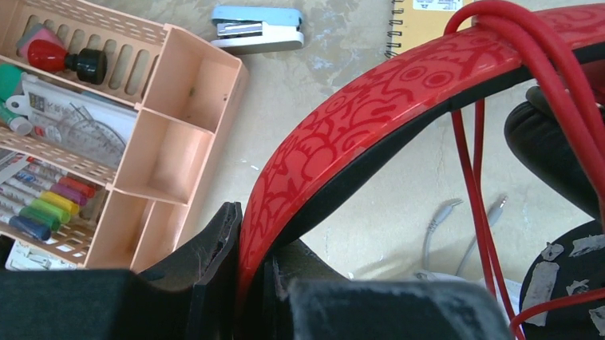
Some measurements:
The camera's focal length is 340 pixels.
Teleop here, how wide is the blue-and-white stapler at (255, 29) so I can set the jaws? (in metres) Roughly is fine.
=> approximately 0.05m
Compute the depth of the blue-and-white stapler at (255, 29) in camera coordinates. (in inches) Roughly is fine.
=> approximately 15in
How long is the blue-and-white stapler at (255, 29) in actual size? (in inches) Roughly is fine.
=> approximately 4in
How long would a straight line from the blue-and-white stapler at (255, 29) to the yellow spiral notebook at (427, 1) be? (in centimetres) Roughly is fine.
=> approximately 19cm
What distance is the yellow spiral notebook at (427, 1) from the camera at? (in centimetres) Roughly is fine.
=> approximately 37cm
